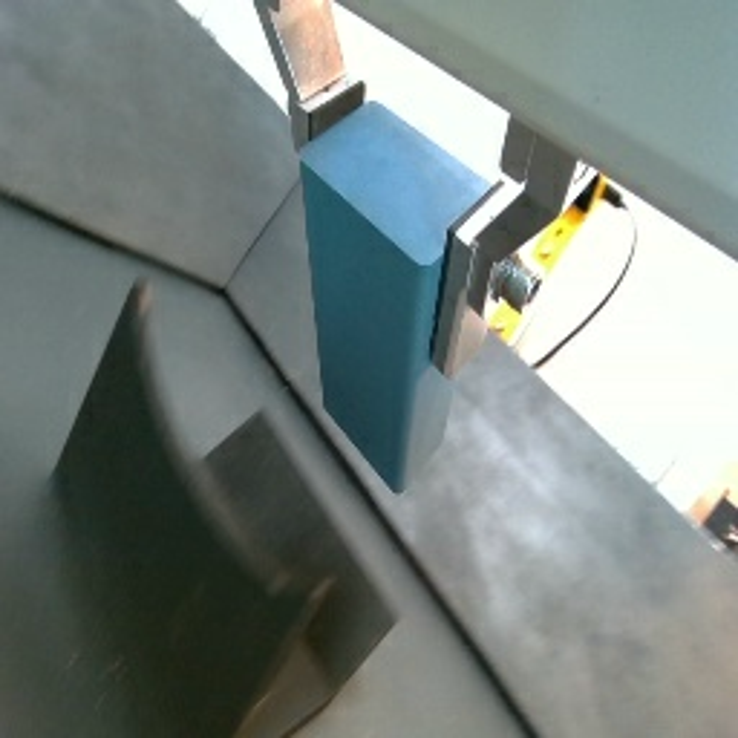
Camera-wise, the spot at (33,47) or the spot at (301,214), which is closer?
Looks like the spot at (33,47).
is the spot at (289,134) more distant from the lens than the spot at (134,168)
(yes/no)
yes
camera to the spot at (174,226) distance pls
I'd estimate 42.5 cm.
